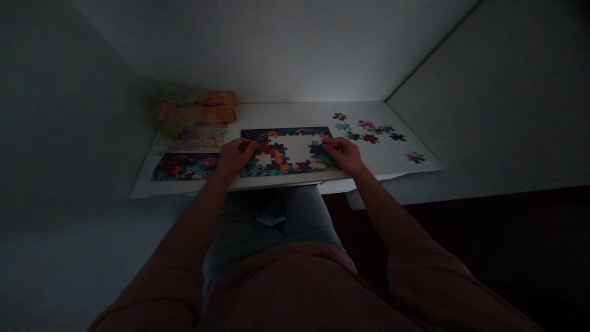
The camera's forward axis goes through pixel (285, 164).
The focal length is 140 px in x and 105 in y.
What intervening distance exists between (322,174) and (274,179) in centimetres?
14.0

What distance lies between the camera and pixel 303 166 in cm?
41.5

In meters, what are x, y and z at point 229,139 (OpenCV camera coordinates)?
(-0.180, -0.105, 0.456)

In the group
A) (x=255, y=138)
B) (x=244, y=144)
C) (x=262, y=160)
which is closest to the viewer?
(x=244, y=144)

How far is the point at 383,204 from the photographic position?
335 millimetres

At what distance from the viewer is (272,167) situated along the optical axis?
0.409 m

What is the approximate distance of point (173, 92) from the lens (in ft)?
1.421

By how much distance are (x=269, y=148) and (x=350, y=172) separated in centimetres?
25.0

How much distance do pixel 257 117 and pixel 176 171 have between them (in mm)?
341

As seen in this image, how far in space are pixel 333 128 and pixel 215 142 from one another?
0.404 meters

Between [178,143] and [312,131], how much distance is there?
1.391 feet

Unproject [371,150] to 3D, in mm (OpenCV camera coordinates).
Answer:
(284, -58, 471)

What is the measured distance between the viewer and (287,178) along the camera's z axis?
0.400 meters

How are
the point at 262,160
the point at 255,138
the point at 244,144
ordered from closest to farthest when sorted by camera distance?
1. the point at 244,144
2. the point at 262,160
3. the point at 255,138

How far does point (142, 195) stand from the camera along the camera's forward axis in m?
0.368

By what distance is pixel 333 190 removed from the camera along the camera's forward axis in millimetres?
852

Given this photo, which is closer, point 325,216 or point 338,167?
point 338,167

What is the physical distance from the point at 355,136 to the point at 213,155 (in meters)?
0.475

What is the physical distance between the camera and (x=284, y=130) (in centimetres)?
49.1

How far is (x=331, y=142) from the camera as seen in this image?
15.23 inches

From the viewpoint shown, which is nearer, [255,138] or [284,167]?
[284,167]

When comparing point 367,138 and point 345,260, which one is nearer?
point 345,260

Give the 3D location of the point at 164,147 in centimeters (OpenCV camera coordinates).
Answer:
(-35.2, -6.5, 41.5)
